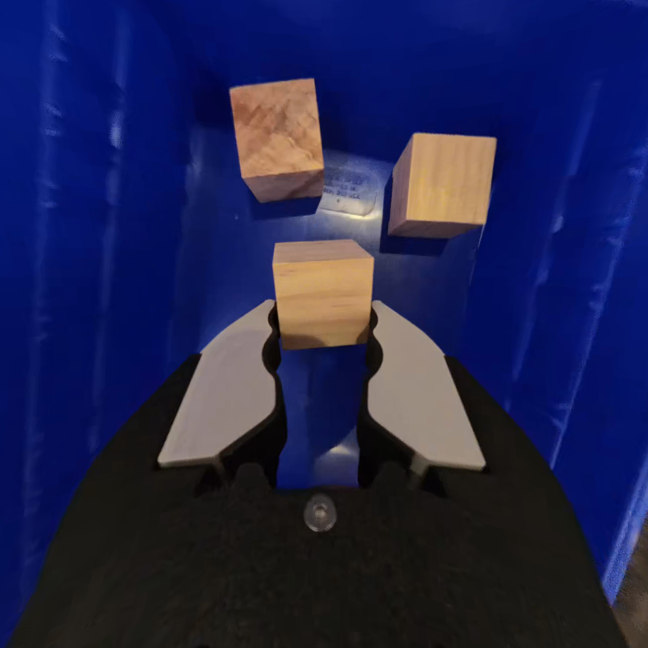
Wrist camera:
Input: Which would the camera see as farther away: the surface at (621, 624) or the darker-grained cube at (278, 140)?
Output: the surface at (621, 624)
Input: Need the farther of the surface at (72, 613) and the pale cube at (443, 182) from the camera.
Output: the pale cube at (443, 182)
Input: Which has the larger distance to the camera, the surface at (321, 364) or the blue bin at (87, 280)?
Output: the surface at (321, 364)
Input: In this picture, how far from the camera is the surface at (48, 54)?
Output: approx. 8.7 cm
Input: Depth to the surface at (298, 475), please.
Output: approx. 19.0 cm
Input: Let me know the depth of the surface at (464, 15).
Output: approx. 9.8 cm
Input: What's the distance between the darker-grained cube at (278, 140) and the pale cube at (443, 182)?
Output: approx. 7.9 cm
